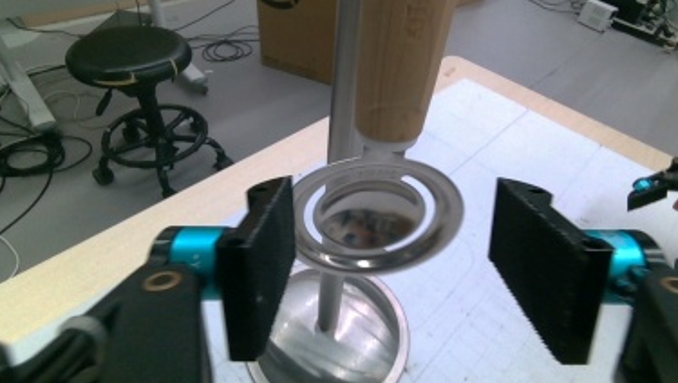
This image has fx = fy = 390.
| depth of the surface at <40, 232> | 3.9 feet. |
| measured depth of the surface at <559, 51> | 7.9 feet. |
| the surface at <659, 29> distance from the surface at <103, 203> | 11.5 feet. |
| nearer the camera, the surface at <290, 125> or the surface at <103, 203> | The surface at <103, 203>. |
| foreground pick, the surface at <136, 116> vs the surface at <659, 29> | The surface at <136, 116>. |
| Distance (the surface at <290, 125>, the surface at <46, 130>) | 2.9 feet. |
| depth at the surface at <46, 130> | 4.8 feet. |
